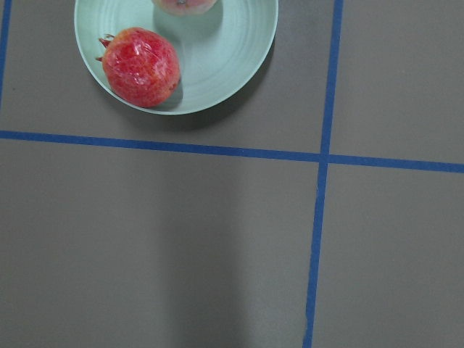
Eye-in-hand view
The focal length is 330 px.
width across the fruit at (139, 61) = 7.6 centimeters
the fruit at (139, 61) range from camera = 33.3 centimeters
